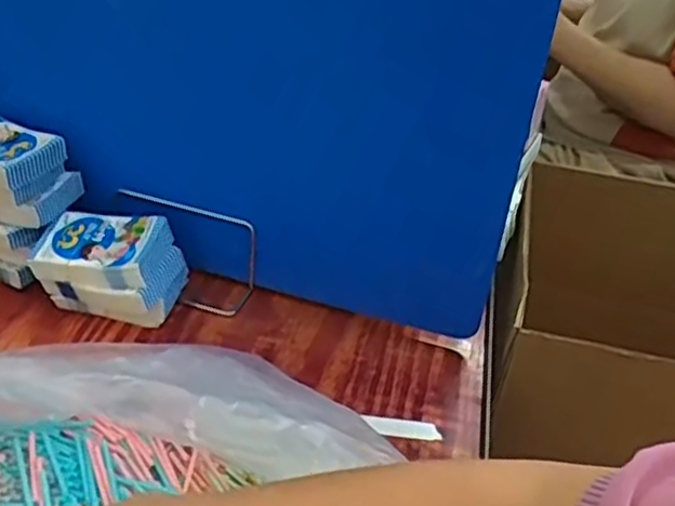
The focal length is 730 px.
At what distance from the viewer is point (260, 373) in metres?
0.523

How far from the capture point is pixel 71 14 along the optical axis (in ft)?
2.073

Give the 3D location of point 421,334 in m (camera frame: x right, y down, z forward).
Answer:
(0.077, 0.075, 0.676)

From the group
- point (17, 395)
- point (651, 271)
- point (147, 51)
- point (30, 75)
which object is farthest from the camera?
point (651, 271)

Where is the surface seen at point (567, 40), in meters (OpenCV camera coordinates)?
(0.324, -0.300, 1.037)

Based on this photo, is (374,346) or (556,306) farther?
(556,306)

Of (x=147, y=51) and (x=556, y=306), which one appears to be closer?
(x=147, y=51)

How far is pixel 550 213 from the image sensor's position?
3.123ft

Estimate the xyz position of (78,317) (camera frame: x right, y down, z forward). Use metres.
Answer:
(-0.237, 0.059, 0.662)

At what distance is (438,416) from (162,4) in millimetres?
401

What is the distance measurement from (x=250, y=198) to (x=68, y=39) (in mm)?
217

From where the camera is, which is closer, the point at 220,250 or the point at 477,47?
the point at 477,47

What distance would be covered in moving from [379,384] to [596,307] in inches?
20.75

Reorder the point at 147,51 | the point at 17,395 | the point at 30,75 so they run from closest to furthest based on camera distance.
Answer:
the point at 17,395
the point at 147,51
the point at 30,75

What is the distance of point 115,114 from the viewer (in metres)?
0.671

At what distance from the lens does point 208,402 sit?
0.448m

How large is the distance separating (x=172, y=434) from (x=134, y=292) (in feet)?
0.705

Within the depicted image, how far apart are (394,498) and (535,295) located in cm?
74.9

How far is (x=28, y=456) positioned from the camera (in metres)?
0.479

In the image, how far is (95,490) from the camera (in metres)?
0.467

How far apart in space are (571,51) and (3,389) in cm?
89.7

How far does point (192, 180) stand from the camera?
681mm

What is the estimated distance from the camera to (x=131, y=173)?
69.4 centimetres
